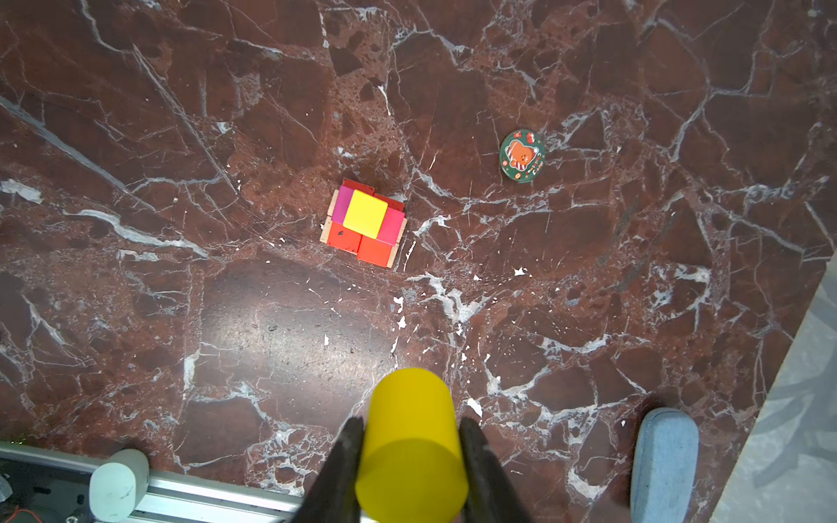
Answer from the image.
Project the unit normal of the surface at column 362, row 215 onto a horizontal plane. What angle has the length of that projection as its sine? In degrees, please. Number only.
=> 1
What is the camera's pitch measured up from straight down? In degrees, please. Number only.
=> 12
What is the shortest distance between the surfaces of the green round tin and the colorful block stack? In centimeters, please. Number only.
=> 11.2
